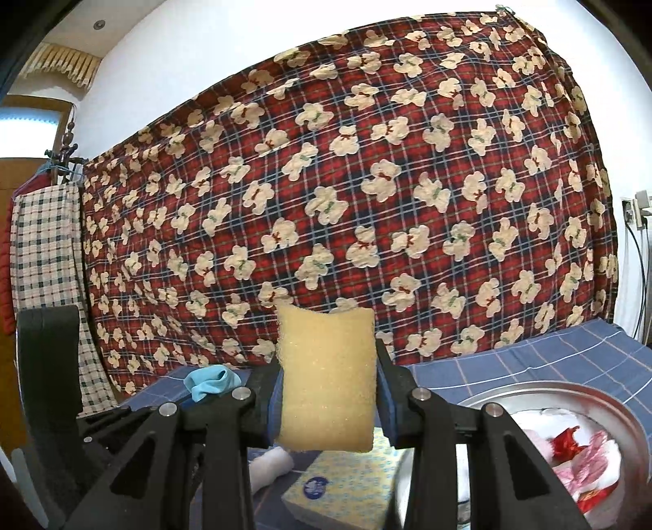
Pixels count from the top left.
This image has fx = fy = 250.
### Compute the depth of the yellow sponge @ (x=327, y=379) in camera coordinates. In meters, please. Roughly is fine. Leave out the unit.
0.09

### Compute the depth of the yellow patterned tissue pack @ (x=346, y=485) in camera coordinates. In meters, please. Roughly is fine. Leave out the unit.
0.17

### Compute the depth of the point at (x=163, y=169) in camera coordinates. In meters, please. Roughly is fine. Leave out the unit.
0.52

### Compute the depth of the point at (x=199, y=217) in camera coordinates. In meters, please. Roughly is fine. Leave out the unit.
0.50

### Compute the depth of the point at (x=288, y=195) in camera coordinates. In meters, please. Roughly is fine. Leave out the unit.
0.45

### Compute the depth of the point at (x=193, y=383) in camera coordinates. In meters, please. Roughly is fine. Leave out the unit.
0.17

